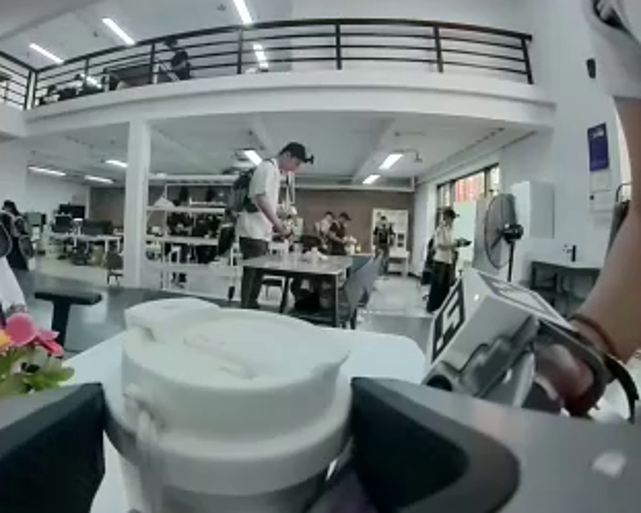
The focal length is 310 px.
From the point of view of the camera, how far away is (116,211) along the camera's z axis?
626.9 cm

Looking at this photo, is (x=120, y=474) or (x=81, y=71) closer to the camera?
(x=120, y=474)

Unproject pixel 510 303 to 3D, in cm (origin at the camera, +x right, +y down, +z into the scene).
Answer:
(12.0, 3.0, 19.2)

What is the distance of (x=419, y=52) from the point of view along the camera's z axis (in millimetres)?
3788

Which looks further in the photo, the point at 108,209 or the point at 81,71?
the point at 108,209

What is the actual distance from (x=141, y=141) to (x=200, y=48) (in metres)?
1.759

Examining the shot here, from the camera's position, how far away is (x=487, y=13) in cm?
378.6

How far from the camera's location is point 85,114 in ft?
11.399

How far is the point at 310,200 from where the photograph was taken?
262.43 inches

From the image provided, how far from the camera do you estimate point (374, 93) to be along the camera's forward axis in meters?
3.535

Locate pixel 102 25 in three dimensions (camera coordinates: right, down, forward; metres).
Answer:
(-4.568, -5.286, 4.721)

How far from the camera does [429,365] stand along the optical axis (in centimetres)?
22.9

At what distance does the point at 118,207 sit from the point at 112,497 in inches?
304.84

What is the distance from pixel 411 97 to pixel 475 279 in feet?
12.997

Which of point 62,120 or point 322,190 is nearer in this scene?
point 62,120

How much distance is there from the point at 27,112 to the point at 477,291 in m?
6.137

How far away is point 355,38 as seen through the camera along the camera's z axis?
3717mm
